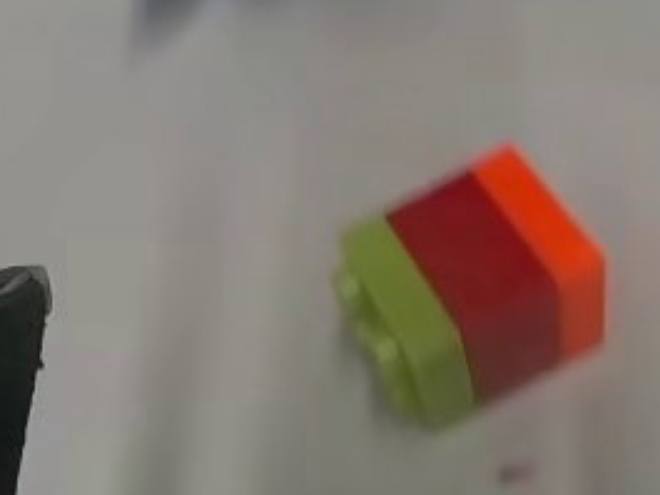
### From where the camera is, is the spot at (198, 113) the more distant one compared to the spot at (133, 369)?
yes

### Please compute the straight-line distance between the spot at (190, 245) and the spot at (267, 431). [mm]
about 50 mm

### distance from the spot at (135, 207) to the spot at (337, 145), in mm?
about 50 mm

### How far from the camera would you say the spot at (267, 431) is, in mm?
about 195 mm

### Need depth of the spot at (337, 145) from the camera. [mm]
about 231 mm

### Say whether the spot at (190, 245) is located less than 110 mm from the camera that shot this.
no

### What's the depth to the spot at (135, 207), in mm?
about 234 mm

### How far from the camera would you say the spot at (108, 349) is, in mm?
about 213 mm

